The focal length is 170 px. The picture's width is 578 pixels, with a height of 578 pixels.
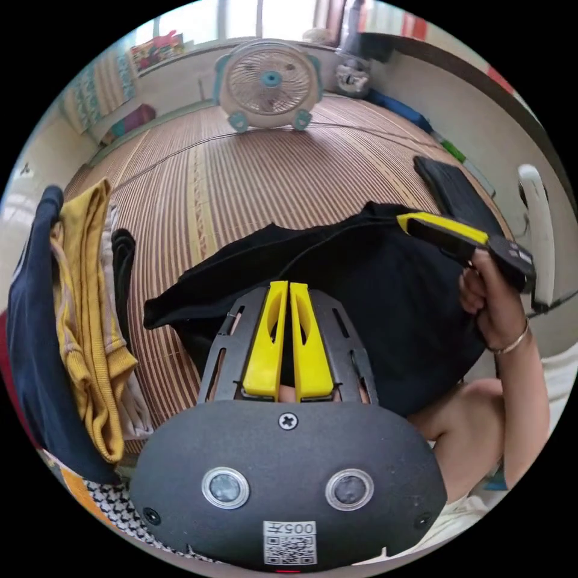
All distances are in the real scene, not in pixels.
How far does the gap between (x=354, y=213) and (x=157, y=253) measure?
38.3 cm

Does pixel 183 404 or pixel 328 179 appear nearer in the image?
pixel 183 404

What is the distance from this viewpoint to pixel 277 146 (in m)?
0.371

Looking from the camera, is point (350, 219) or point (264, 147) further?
point (264, 147)

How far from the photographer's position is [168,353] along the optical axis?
0.667 ft

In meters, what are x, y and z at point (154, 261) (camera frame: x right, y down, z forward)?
(-0.243, -0.059, 0.240)

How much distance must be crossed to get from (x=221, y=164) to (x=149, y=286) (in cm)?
33.3

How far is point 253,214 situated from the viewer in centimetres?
28.5

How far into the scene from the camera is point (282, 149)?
0.367m

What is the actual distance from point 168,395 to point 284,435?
0.255 meters

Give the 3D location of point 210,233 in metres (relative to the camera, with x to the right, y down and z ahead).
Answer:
(-0.141, -0.105, 0.264)

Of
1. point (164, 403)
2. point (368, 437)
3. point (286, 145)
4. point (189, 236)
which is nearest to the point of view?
point (368, 437)

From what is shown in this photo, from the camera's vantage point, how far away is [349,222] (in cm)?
27.7

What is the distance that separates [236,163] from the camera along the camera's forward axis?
0.332 m

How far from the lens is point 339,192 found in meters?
0.321

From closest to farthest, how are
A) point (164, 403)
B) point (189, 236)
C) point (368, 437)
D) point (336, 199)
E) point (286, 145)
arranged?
point (368, 437)
point (164, 403)
point (189, 236)
point (336, 199)
point (286, 145)

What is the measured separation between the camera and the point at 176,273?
0.238m

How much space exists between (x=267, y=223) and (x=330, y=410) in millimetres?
288

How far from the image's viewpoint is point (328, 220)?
0.293 m

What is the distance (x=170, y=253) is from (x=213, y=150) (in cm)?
35.7

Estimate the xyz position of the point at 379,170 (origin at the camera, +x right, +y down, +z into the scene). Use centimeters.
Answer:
(24.8, -35.2, 36.9)

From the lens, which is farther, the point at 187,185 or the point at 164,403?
the point at 187,185

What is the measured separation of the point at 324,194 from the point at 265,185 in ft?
0.404
